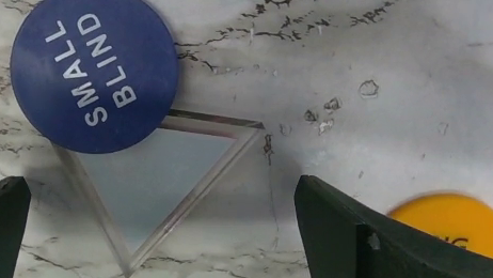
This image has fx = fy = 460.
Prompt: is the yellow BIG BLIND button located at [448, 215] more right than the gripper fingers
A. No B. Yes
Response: B. Yes

